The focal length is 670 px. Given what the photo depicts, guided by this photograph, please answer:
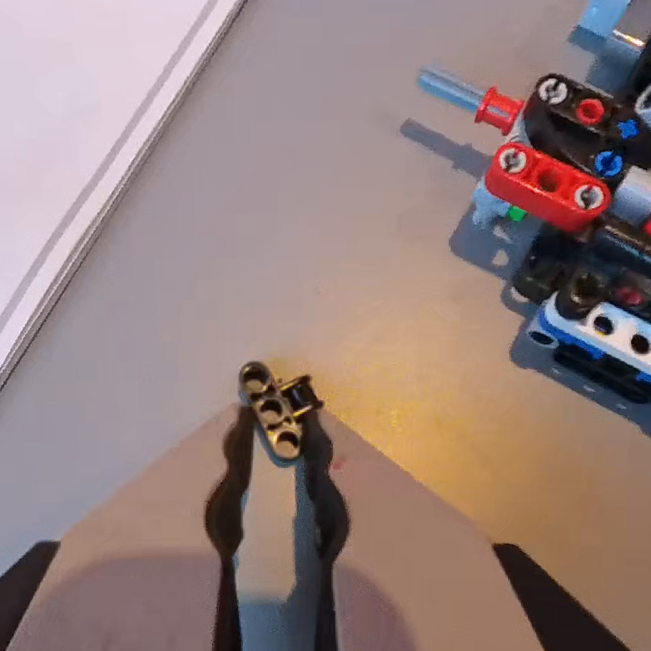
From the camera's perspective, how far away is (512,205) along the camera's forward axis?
0.487 ft

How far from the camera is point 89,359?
15.8 cm

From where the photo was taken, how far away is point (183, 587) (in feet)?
0.265

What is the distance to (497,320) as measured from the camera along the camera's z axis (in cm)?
16.2

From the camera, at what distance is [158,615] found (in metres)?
0.076

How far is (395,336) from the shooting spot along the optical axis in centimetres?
16.1

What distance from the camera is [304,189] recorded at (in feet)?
0.563
